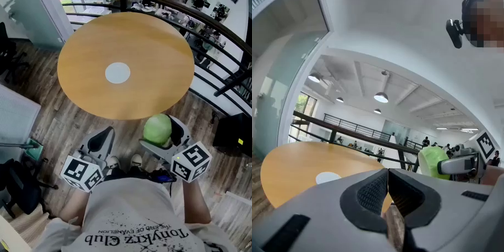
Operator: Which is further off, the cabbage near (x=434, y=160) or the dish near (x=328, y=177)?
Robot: dish
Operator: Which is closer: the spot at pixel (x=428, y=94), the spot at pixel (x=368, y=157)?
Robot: spot at pixel (x=368, y=157)
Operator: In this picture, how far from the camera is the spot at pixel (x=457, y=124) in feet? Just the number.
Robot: 15.1
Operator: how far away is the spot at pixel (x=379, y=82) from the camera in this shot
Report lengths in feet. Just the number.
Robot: 15.1
